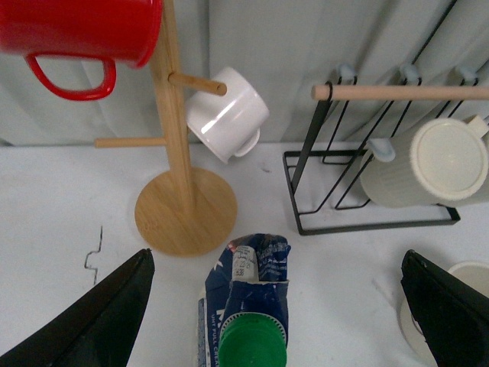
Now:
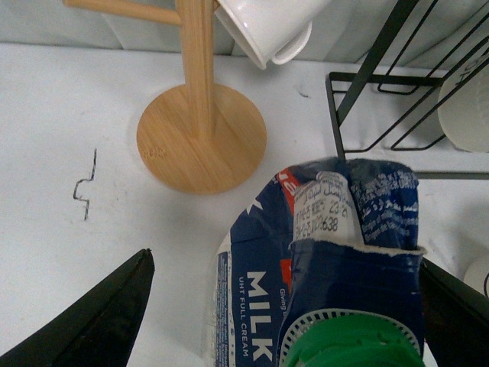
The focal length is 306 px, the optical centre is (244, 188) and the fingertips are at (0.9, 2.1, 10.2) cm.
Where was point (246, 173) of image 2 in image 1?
[221, 237]
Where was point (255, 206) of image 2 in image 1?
[218, 264]
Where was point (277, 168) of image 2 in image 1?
[245, 231]
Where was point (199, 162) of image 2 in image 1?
[184, 231]
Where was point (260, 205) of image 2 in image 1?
[222, 264]
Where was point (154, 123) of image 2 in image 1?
[148, 203]
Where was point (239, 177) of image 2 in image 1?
[216, 240]
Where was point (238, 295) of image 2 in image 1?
[211, 327]
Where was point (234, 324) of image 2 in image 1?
[210, 348]
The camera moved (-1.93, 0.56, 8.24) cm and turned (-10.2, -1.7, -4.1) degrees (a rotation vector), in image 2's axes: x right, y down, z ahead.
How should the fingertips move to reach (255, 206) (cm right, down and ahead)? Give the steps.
Match in image 1: (218, 264)
Lens distortion: small
With the camera's turn undone = (218, 264) rotated by (10.2, 1.7, 4.1) degrees = (224, 206)
Disparity in x = 224 − 255 = -31 px
Pixels from centre = 224 − 244 = -20 px
Depth = (focal length × move right − pixels from centre × move ahead) / disparity = (306 × (-1.93) − (-20) × 8.24) / (-31) = (-590.58 − (-164.8)) / (-31) = -425.78 / (-31) = 13.7 cm
Right of the camera = (x − centre x) × depth / focal length = (255 − 244) × 13.7 / 306 = 0.5 cm
Down from the camera = (y − centre y) × depth / focal length = (206 − 188) × 13.7 / 306 = 0.8 cm
From the fingertips = (right, down, depth) − fingertips = (0.5, 0.8, 13.7) − (0.9, 2.1, 10.2) = (-0.4, -1.3, 3.5) cm
Would closing now pinch that exact spot? no
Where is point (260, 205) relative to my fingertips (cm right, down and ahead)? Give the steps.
Match in image 1: (222, 264)
Lens distortion: small
With the camera's turn undone = (222, 264) rotated by (10.2, 1.7, 4.1) degrees = (228, 207)
Disparity in x = 228 − 260 = -32 px
Pixels from centre = 228 − 244 = -16 px
Depth = (focal length × move right − pixels from centre × move ahead) / disparity = (306 × (-1.93) − (-16) × 8.24) / (-32) = (-590.58 − (-131.84)) / (-32) = -458.74 / (-32) = 14.3 cm
Right of the camera = (x − centre x) × depth / focal length = (260 − 244) × 14.3 / 306 = 0.7 cm
Down from the camera = (y − centre y) × depth / focal length = (205 − 188) × 14.3 / 306 = 0.8 cm
From the fingertips = (right, down, depth) − fingertips = (0.7, 0.8, 14.3) − (0.9, 2.1, 10.2) = (-0.2, -1.3, 4.1) cm
Would closing now pinch that exact spot? no
